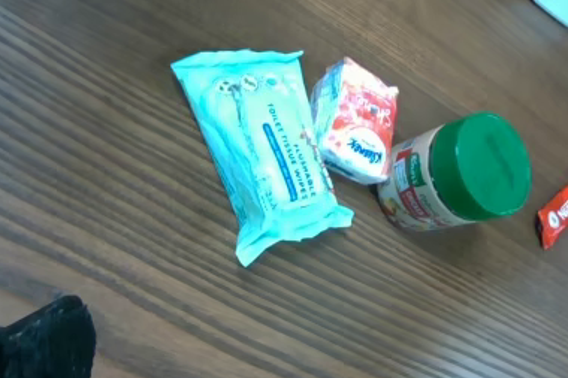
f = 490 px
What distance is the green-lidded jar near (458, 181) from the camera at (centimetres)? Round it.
28 cm
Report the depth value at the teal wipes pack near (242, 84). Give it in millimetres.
285 mm
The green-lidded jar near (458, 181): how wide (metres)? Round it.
0.06 m
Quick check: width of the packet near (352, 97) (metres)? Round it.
0.05 m
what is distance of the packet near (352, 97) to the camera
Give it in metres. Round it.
0.32 m
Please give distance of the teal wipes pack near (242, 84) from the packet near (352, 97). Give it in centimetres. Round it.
7 cm
